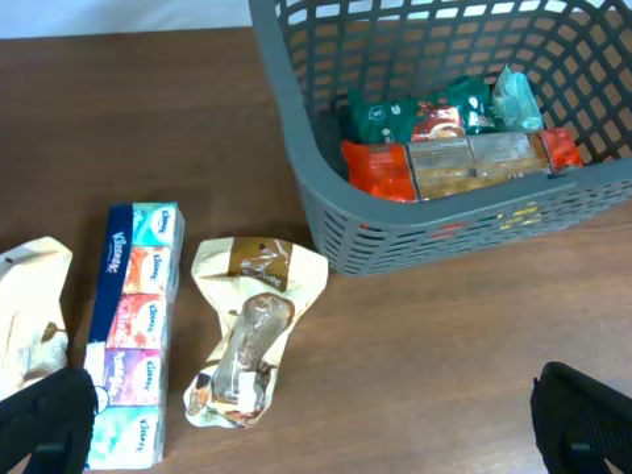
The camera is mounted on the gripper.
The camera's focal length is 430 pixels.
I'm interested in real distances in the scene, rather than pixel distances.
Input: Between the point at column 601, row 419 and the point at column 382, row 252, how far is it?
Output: 30.8 centimetres
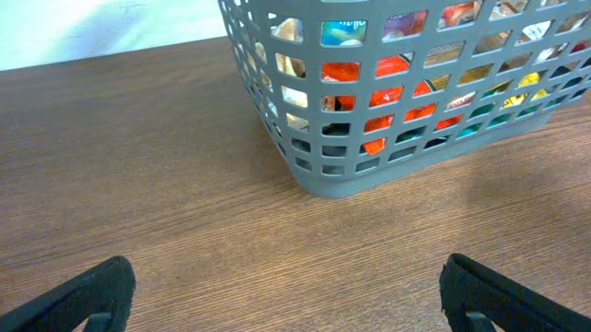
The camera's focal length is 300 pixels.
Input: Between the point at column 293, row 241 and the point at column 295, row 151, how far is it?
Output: 7.6 centimetres
